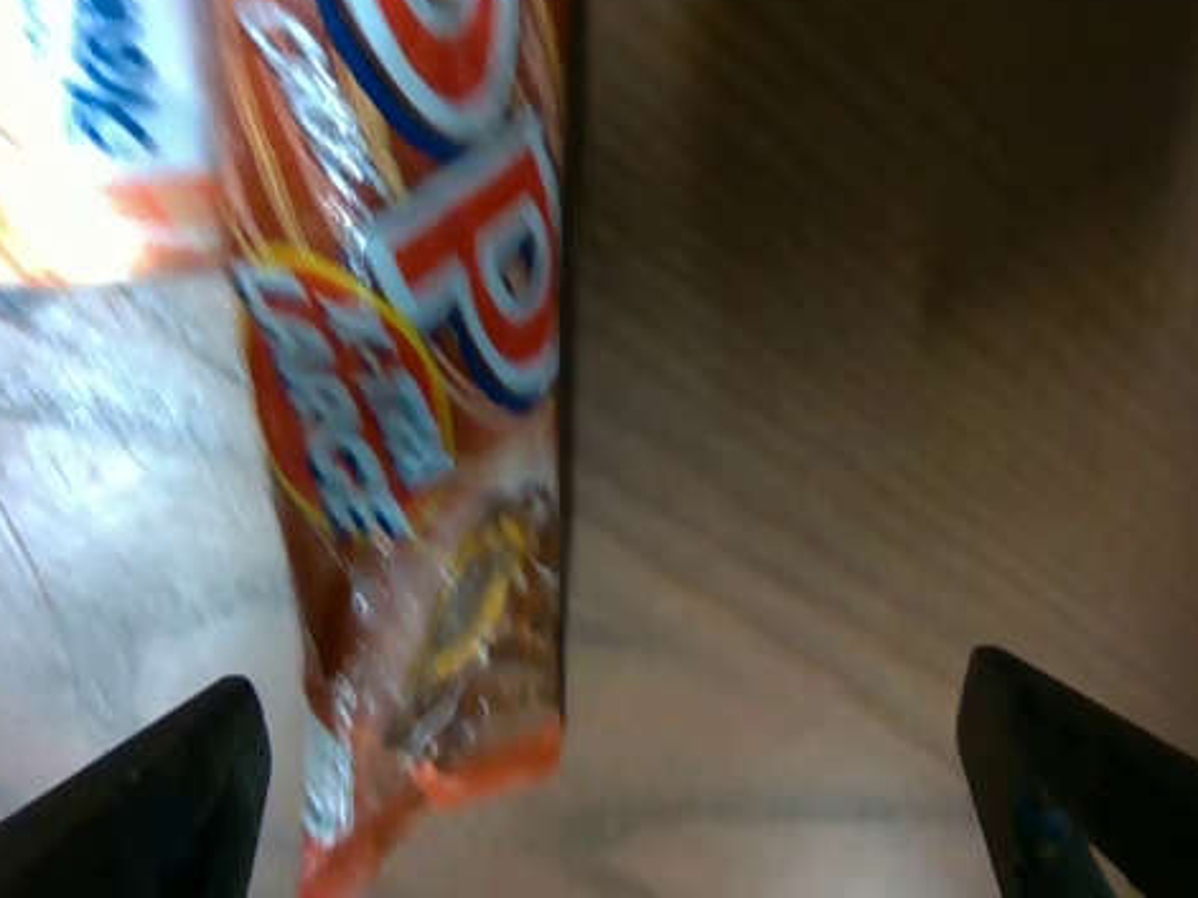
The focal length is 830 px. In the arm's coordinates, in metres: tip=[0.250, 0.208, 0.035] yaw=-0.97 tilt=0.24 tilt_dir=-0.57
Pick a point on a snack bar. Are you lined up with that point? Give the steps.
Snack bar: pixel (410, 362)
Going straight down, the gripper lands at: (549, 613)
Gap right in the picture: about -0.017 m
Gap up in the picture: about 0.042 m
Picture right, in the arm's axes = (cos(yaw), sin(yaw)) = (cos(-0.97), sin(-0.97)) = (0.565, -0.825)
Picture up, in the arm's axes = (-sin(yaw), cos(yaw)) = (0.825, 0.565)
Move = gap right * picture right + gap up * picture up = -0.017 * (0.565, -0.825) + 0.042 * (0.825, 0.565) = (0.025, 0.038) m
Goal = tip + move = (0.250, 0.208) + (0.025, 0.038) = (0.275, 0.246) m
Length of the move = sqrt(0.025^2 + 0.038^2) = 0.045 m
Lined up (within 0.02 m)? 0.045 >= 0.02, so no
